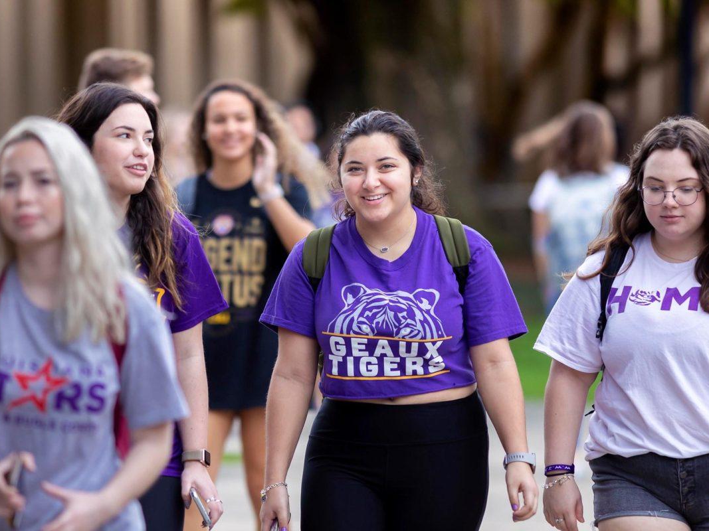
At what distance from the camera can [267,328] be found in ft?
35.9

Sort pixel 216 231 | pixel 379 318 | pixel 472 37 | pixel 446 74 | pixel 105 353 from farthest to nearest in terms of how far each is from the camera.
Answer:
pixel 472 37 > pixel 446 74 > pixel 216 231 > pixel 379 318 > pixel 105 353

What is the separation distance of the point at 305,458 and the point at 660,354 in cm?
139

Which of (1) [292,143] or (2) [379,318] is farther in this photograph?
(1) [292,143]

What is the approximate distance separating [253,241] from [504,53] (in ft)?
121

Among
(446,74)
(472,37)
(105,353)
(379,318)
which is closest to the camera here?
(105,353)

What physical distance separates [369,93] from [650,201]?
22781 mm

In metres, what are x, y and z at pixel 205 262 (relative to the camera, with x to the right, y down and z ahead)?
(-0.50, -0.01, 7.99)

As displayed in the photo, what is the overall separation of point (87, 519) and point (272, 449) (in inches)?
109

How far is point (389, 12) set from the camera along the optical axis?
2931 cm

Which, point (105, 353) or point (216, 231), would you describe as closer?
point (105, 353)

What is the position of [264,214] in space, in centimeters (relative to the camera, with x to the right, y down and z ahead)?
(-41, -23, 1081)

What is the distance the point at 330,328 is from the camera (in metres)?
7.71

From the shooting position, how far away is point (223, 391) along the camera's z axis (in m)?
10.6

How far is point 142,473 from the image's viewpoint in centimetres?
542

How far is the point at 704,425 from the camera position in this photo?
729cm

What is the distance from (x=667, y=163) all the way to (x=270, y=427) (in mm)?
1608

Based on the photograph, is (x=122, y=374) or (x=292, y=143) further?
(x=292, y=143)

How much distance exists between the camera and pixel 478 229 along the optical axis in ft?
108

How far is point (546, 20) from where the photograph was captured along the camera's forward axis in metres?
41.8

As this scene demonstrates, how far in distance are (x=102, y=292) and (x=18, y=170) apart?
0.34 meters

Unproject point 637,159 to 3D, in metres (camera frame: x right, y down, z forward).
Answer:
(0.94, -0.35, 7.94)

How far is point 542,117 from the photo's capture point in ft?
155
